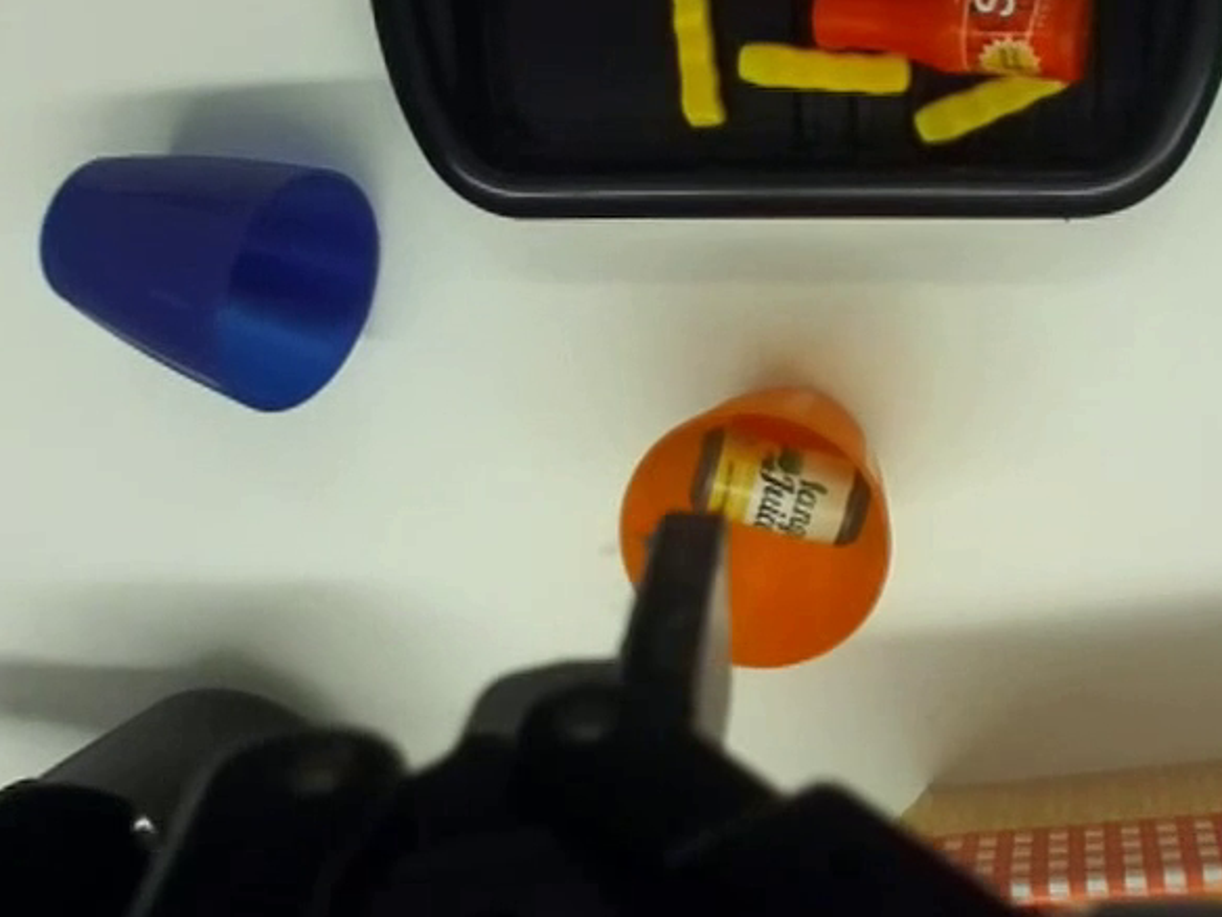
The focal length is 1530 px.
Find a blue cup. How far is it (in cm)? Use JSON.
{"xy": [216, 271], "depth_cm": 44.4}
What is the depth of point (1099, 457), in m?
0.50
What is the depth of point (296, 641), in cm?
55.3
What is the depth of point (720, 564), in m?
0.15
